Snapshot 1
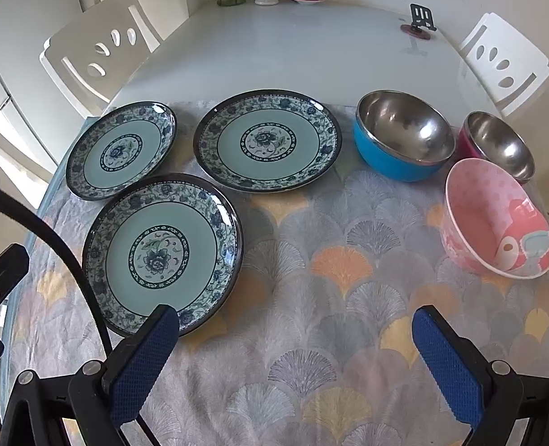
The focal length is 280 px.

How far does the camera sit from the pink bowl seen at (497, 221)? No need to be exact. The camera is 0.25m from the pink bowl seen at (497, 221).
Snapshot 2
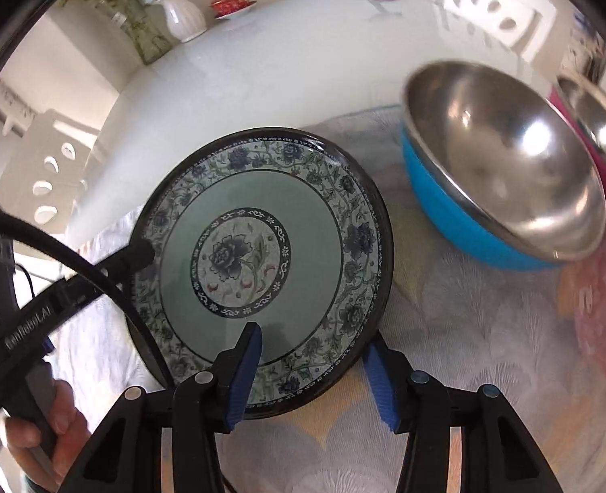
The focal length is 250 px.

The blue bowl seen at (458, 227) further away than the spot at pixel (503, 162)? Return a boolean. false
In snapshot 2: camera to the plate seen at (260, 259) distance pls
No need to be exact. The depth is 0.14m.
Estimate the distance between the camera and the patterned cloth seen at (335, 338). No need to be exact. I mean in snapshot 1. 0.22m.
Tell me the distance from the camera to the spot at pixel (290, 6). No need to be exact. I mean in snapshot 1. About 0.64m from the camera.
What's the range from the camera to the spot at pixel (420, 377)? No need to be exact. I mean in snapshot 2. Depth: 0.07m.
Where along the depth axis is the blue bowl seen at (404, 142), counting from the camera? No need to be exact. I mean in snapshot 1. Its depth is about 0.30m.
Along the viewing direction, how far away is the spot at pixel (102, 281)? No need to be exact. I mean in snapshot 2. Estimated at 0.09m.
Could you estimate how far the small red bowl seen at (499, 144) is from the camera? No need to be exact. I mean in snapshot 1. About 0.28m from the camera.
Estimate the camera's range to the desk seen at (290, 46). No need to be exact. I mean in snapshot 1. 0.49m.
